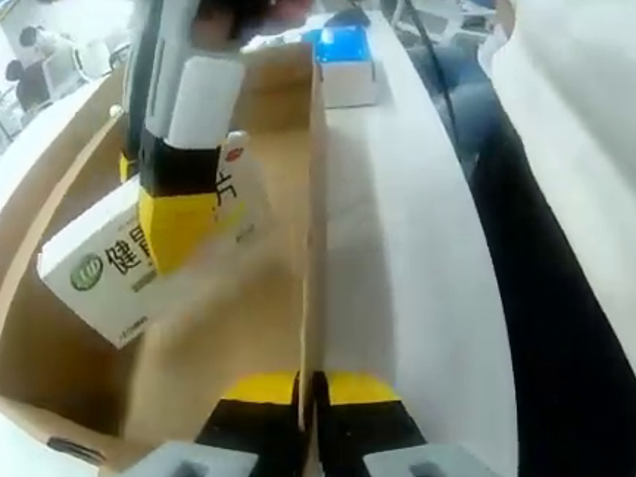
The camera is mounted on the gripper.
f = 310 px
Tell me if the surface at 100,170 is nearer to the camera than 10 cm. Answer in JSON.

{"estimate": false}

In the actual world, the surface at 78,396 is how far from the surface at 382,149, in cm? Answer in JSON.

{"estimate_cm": 30}

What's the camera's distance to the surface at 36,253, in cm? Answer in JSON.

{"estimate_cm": 12}

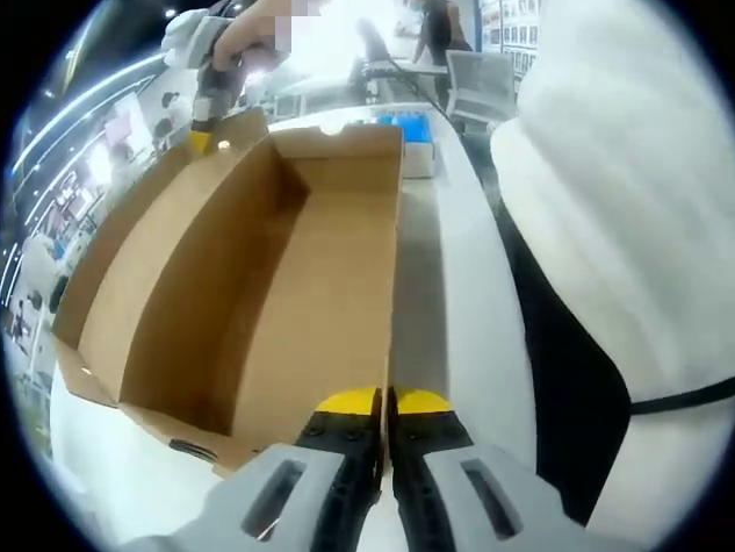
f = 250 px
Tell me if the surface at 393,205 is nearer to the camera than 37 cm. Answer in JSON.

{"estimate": true}

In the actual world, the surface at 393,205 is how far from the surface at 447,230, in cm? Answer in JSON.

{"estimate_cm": 6}

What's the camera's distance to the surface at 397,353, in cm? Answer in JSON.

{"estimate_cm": 17}

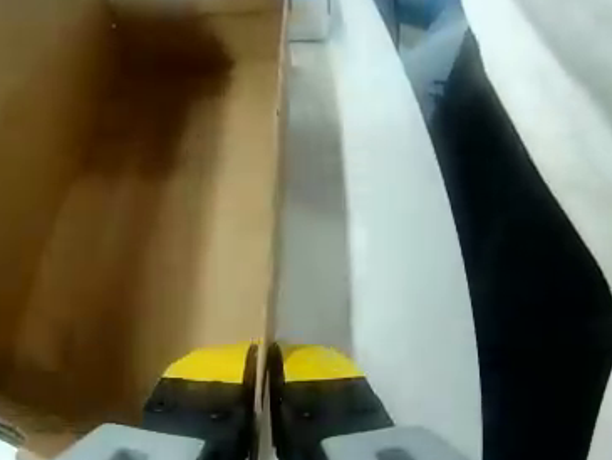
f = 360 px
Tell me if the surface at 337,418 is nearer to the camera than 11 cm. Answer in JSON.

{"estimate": true}

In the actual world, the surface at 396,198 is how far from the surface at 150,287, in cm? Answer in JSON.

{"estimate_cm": 15}

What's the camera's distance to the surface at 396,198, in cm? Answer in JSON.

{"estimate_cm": 21}

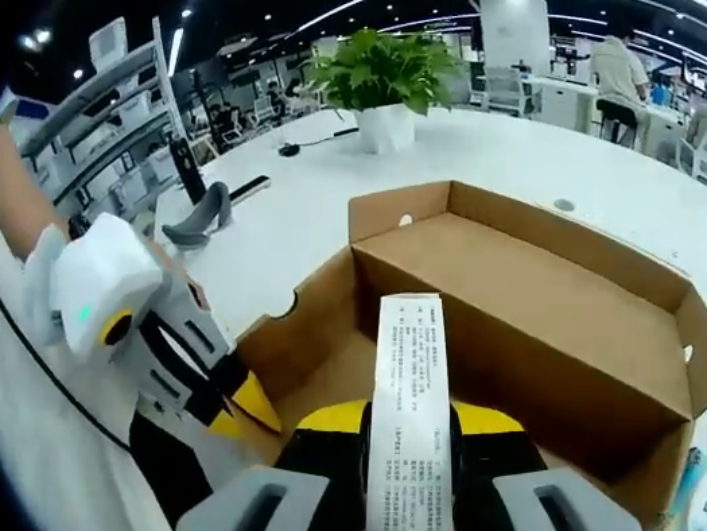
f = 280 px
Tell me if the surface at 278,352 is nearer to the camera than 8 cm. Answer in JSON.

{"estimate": false}

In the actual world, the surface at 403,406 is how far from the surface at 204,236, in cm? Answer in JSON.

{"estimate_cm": 36}

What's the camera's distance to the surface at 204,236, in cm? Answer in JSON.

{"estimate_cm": 35}

